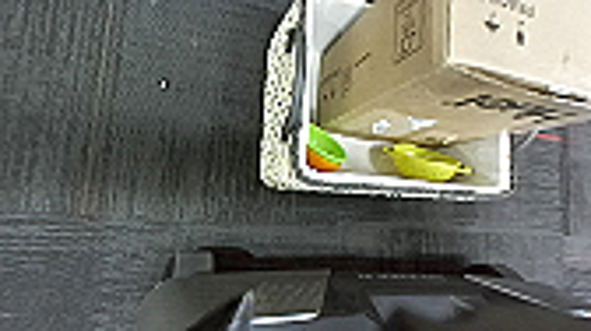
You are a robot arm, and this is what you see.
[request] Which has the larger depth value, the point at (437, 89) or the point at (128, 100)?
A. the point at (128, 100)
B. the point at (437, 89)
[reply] A
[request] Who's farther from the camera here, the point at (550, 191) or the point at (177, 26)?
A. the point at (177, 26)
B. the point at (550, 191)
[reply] B
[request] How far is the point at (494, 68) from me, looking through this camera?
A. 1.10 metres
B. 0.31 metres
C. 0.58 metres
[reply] B
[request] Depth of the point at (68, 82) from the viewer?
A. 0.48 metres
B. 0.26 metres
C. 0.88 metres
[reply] A
